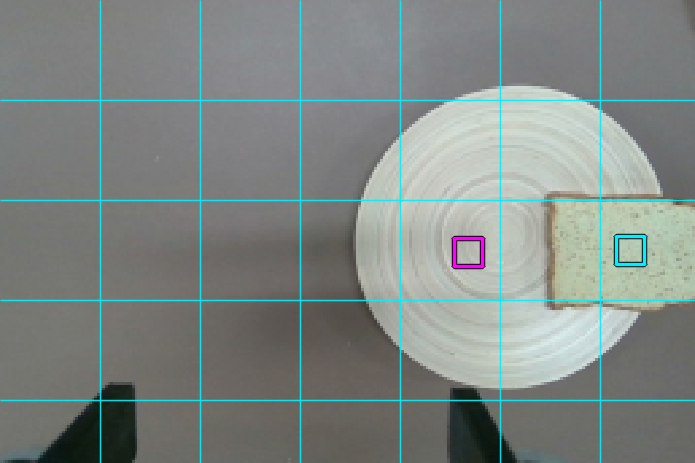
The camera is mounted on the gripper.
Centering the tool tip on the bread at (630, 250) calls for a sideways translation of 11.6 inches right.
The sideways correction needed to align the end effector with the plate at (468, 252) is 6.0 inches right.
